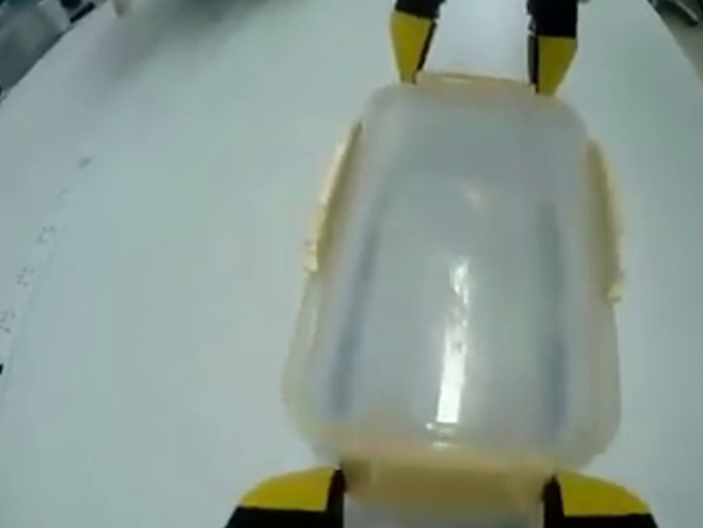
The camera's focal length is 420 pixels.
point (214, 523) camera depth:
173 millimeters.
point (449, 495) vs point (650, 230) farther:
Point (650, 230).
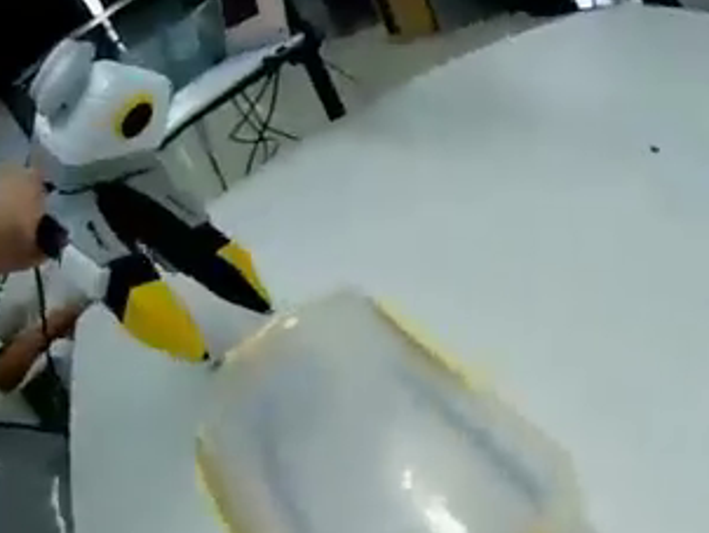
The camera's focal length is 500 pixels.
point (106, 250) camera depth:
238 millimeters.
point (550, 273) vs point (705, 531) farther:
Point (550, 273).
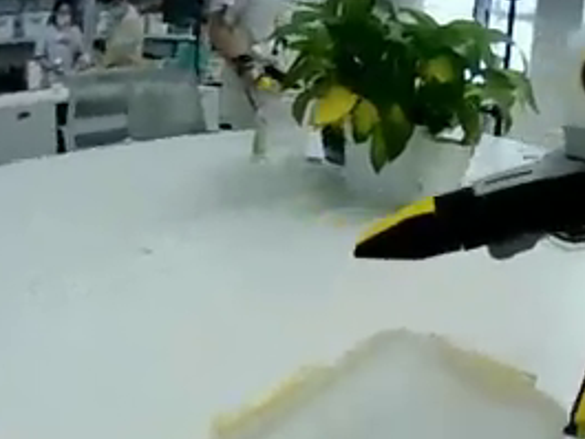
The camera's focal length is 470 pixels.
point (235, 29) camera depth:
1381 millimeters.
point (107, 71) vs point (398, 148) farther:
Point (107, 71).
